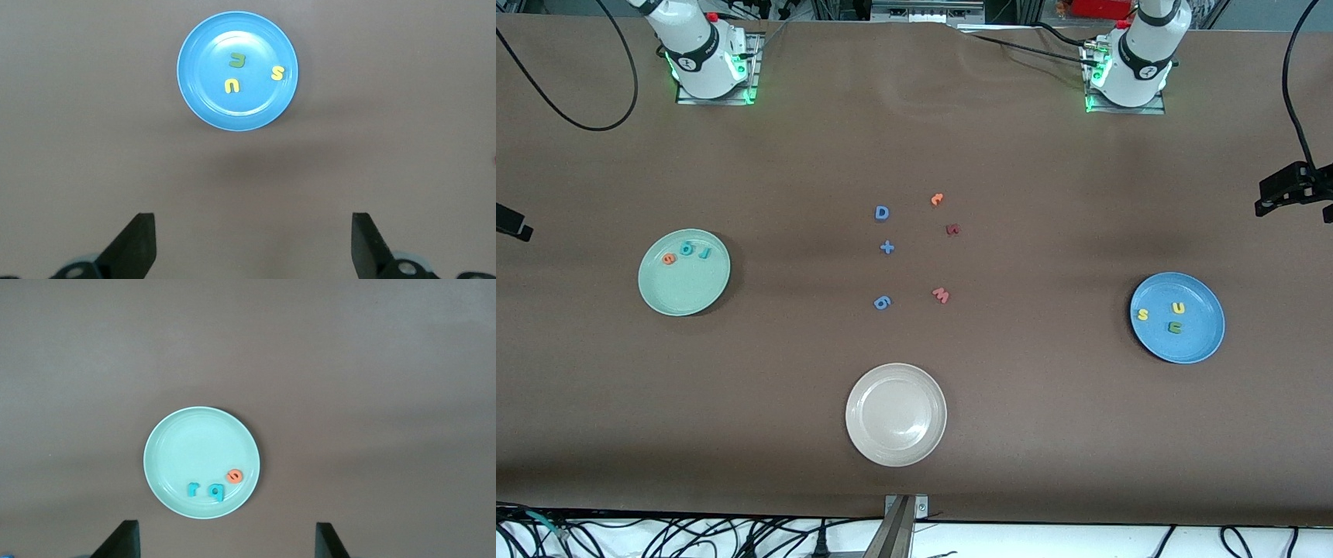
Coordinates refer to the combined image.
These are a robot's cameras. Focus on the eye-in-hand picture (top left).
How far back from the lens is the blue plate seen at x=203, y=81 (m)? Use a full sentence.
Looking through the camera, the blue plate seen at x=203, y=81 is about 0.562 m away.
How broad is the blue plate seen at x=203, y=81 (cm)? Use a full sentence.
The span of the blue plate seen at x=203, y=81 from edge to edge is 19.9 cm.
